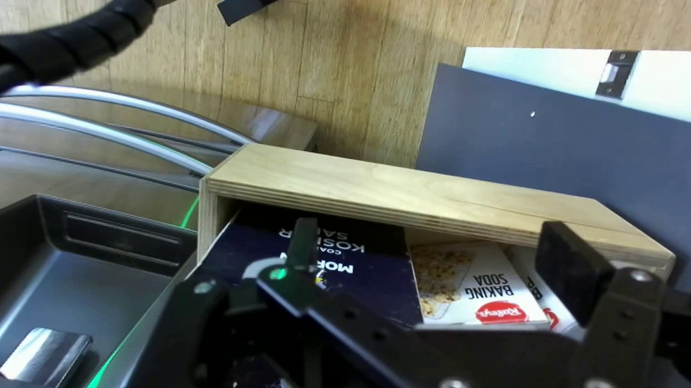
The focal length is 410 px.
Q1. What depth would a depth sensor at the camera report for the surface at (x=217, y=143)? Reply in plain English.
A1. Its depth is about 97.9 cm.

Q2. Okay, the surface at (x=370, y=213) versus the surface at (x=647, y=322): which one's closer to the camera? Reply in plain English.
A2. I'd say the surface at (x=647, y=322).

Q3. Compute the depth of the surface at (x=271, y=120) in camera coordinates. Reply in plain English.
A3. Maybe 135.0 cm.

Q4. Can you tell me which is farther away, the surface at (x=584, y=208) or the surface at (x=279, y=121)? Reply in plain English.
A4. The surface at (x=279, y=121) is the more distant one.

Q5. Compute the depth of the surface at (x=292, y=74) in camera coordinates. Reply in plain English.
A5. About 146.9 cm.

